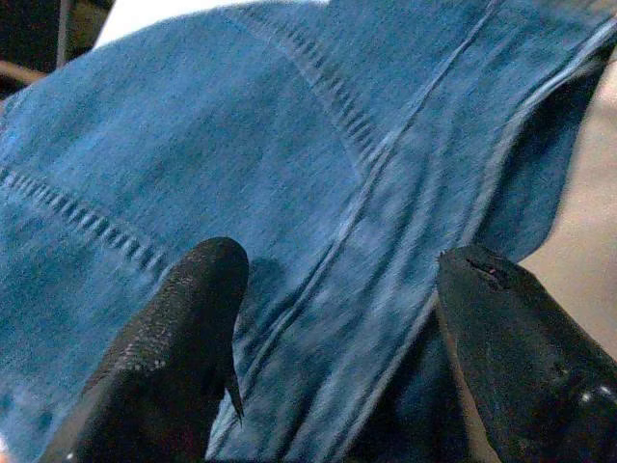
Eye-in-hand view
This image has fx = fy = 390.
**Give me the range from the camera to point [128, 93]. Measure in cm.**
About 14.8 cm.

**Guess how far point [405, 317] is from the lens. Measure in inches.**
Approximately 4.0 in.

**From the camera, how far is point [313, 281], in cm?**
Approximately 10.7 cm.

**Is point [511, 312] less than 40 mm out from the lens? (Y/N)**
N

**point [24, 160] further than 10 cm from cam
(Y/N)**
Y

